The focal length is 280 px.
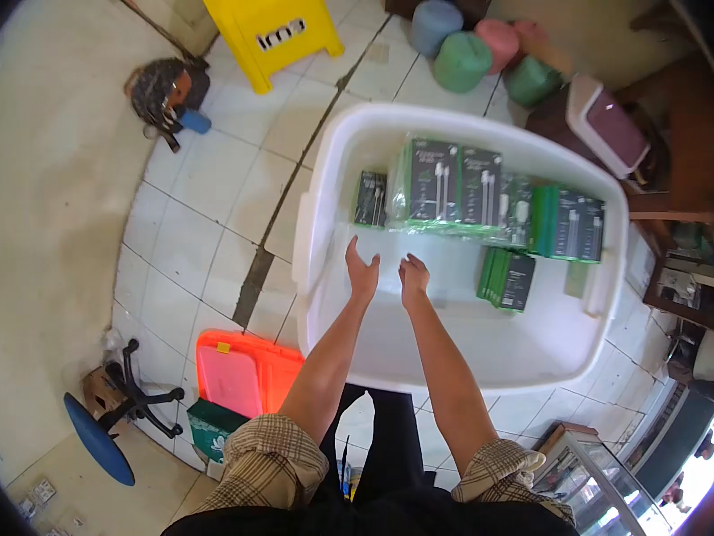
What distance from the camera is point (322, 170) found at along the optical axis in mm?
431

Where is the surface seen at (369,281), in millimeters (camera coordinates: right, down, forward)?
(22, 25, 490)

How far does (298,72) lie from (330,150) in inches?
23.93

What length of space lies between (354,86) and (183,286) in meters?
0.950

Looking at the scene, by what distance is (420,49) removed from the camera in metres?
0.717

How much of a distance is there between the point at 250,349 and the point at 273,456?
775 millimetres

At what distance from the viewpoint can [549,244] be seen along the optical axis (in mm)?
498

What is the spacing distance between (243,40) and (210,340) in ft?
3.306

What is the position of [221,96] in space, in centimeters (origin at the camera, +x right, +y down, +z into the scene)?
(-50.7, -63.7, 78.3)

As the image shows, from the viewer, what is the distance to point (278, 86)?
77.7cm

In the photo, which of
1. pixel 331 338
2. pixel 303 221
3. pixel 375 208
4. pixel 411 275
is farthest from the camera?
pixel 375 208

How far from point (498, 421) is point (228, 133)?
1.601 meters

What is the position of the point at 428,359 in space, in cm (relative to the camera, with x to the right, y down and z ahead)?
(10.4, 13.3, 37.5)

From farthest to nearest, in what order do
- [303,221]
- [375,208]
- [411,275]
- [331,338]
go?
1. [375,208]
2. [411,275]
3. [303,221]
4. [331,338]

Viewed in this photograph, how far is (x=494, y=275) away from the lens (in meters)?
0.717

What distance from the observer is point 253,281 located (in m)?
0.882

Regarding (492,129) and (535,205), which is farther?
(535,205)

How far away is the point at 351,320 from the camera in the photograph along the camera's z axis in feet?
1.294

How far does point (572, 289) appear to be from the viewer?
0.568m

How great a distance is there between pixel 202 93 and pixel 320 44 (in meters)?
0.485

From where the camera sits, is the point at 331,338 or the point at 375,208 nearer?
the point at 331,338

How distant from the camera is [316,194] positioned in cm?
43.6
